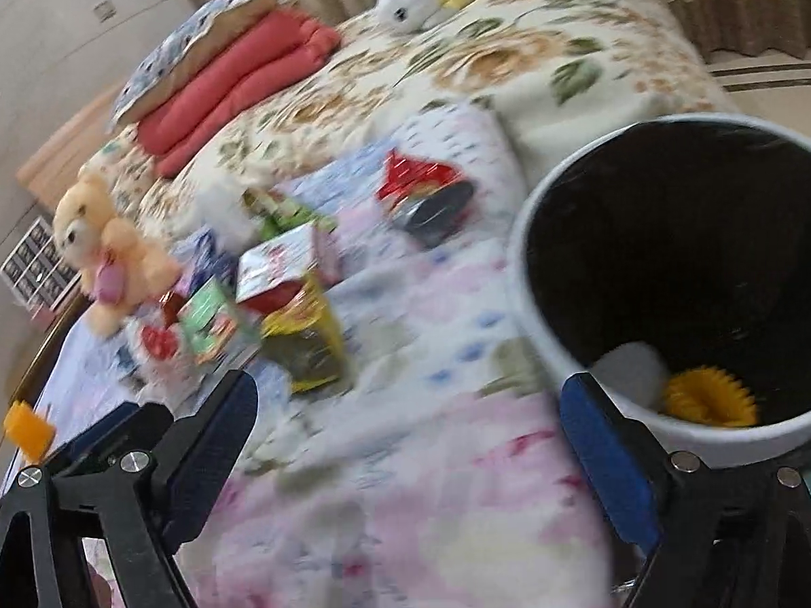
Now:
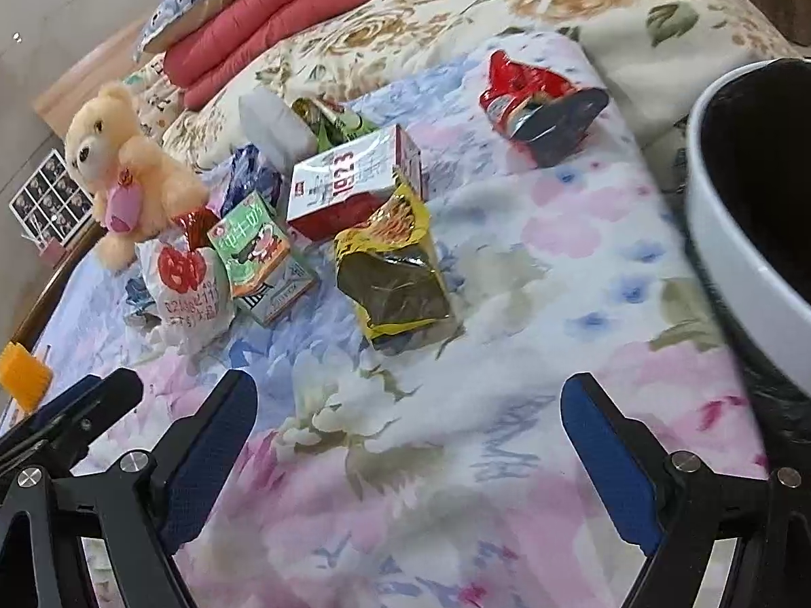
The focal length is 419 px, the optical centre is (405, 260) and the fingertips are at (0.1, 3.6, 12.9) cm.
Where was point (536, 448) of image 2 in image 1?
[396, 467]
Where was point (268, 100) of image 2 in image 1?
[221, 194]
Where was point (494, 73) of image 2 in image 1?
[389, 171]
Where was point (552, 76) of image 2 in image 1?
[439, 166]
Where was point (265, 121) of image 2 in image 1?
[219, 213]
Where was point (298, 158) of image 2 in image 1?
[246, 246]
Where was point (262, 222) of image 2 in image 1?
[219, 303]
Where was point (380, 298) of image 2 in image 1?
[303, 361]
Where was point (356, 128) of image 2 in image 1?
[294, 215]
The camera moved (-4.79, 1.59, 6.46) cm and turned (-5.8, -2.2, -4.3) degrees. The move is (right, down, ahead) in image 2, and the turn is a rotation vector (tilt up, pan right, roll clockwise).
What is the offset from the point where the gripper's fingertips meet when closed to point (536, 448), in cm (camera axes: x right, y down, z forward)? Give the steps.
Match in image 1: (396, 467)
Lens distortion: too large to triangulate
Depth ≈ 12.4 cm
Right of the camera ≈ 4.3 cm
Down from the camera ≈ 6.2 cm
Offset = (right, down, depth) − fingertips = (4.3, 6.2, 12.4) − (0.1, 3.6, 12.9) = (4.2, 2.6, -0.5) cm
Between the fingers? no
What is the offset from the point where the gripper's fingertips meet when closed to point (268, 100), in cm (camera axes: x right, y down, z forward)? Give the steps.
Match in image 1: (221, 194)
Lens distortion: too large to triangulate
Depth ≈ 29.8 cm
Right of the camera ≈ -10.7 cm
Down from the camera ≈ -12.4 cm
Offset = (right, down, depth) − fingertips = (-10.7, -12.4, 29.8) − (0.1, 3.6, 12.9) = (-10.8, -16.0, 16.9) cm
Between the fingers? no
